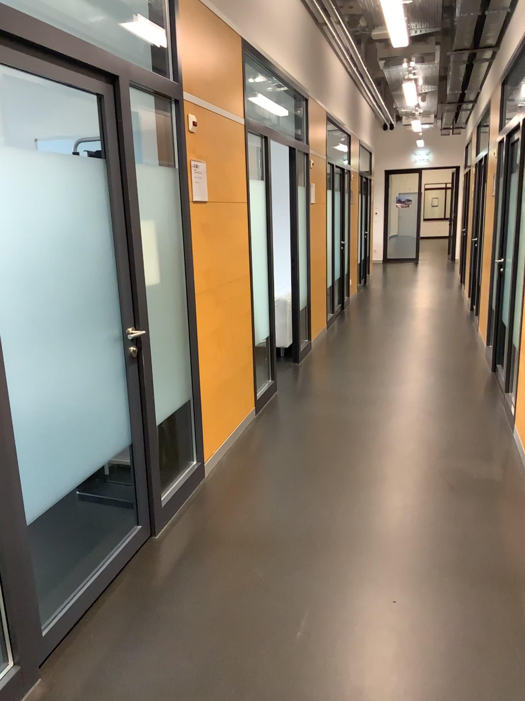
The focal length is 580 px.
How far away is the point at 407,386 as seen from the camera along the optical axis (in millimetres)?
4875

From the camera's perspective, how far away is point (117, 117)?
2.35m

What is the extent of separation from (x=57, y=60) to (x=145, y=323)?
1084 millimetres

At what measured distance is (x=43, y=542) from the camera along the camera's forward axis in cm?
276

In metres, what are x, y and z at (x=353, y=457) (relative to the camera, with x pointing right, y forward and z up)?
(0.57, 3.61, -0.71)

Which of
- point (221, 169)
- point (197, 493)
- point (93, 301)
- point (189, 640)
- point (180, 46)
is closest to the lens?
point (189, 640)

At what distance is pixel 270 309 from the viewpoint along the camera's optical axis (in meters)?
4.80

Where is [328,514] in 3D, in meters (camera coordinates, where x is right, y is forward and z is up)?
(0.34, 2.95, -0.87)

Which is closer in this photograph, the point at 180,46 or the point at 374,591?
the point at 374,591

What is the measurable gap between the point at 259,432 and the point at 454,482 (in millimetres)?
1371

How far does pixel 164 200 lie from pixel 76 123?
1.13 m

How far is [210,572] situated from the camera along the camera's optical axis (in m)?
2.50

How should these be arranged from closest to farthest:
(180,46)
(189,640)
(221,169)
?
1. (189,640)
2. (180,46)
3. (221,169)

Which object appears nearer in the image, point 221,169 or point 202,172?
point 202,172

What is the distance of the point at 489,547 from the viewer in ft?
8.60

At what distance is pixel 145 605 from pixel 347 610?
0.80m

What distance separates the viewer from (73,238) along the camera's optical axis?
2186 millimetres

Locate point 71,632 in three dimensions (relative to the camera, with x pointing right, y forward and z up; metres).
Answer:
(-0.72, 2.18, -1.09)

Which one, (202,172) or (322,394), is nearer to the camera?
(202,172)

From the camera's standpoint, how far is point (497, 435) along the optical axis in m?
3.83

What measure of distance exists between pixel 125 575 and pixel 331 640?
36.6 inches

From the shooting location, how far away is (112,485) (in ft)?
10.4

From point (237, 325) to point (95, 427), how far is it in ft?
5.64
